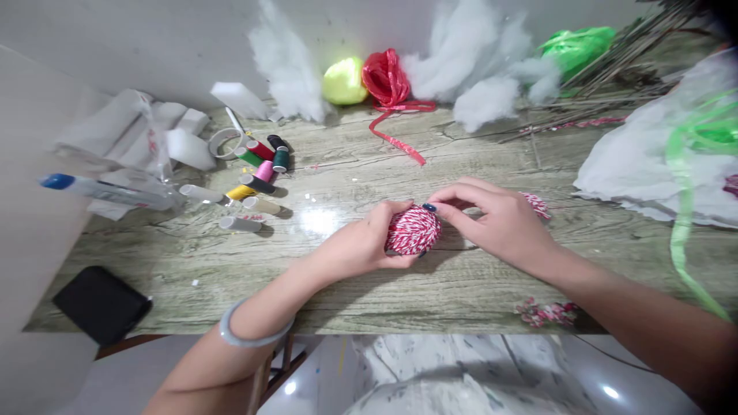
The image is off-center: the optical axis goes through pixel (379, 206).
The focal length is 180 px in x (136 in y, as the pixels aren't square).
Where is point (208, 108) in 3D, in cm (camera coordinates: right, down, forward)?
(-39.9, -30.4, 42.2)

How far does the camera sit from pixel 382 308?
225 millimetres

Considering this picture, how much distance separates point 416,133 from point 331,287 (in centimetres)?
35.7

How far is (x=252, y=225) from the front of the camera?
11.71 inches

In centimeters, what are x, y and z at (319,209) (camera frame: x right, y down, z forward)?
(-9.5, 0.7, 29.3)

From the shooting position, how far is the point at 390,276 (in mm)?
238

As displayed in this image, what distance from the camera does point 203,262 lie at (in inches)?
11.28

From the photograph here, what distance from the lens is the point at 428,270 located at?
236 mm

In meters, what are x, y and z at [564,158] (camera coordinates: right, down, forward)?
(0.277, -0.093, 0.269)

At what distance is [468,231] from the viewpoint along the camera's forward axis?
163mm

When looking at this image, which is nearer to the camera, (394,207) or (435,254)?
(394,207)

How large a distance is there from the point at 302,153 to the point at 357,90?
0.594 ft

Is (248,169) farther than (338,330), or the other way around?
(248,169)

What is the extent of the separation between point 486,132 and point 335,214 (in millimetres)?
309

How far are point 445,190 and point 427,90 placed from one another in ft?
0.95

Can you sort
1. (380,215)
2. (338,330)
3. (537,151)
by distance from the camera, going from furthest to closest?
(537,151), (338,330), (380,215)

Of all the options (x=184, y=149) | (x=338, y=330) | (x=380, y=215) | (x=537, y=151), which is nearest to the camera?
(x=380, y=215)

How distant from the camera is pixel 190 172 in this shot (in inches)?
14.32

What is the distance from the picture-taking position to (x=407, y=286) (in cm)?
23.1

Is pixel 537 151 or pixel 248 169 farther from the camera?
pixel 248 169

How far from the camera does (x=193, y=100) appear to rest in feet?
1.36

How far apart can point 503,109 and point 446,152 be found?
97 mm

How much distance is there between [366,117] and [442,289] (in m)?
0.41
